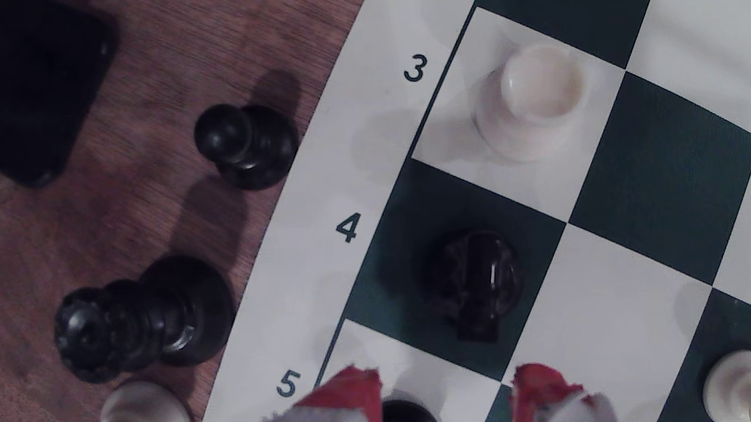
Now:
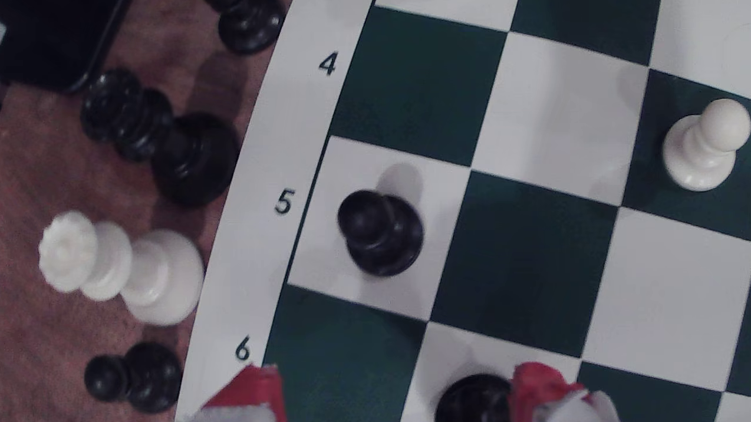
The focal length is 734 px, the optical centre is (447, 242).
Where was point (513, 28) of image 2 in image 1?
[573, 220]
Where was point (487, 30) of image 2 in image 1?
[543, 215]
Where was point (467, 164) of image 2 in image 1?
[496, 377]
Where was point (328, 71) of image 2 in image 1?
[347, 236]
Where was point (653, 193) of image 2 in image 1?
out of view
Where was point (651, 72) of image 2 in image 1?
[713, 292]
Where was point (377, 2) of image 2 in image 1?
[415, 153]
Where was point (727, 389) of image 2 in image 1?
out of view
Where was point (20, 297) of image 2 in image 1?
out of view
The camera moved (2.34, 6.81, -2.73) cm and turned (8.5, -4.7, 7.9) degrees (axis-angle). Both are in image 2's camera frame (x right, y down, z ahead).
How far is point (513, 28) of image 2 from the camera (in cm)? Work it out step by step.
Match in image 1: (573, 220)
Lens distortion: too large to triangulate
Depth ≈ 18.0 cm
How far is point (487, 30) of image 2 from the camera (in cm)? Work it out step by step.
Match in image 1: (543, 215)
Lens distortion: too large to triangulate
Depth ≈ 18.0 cm
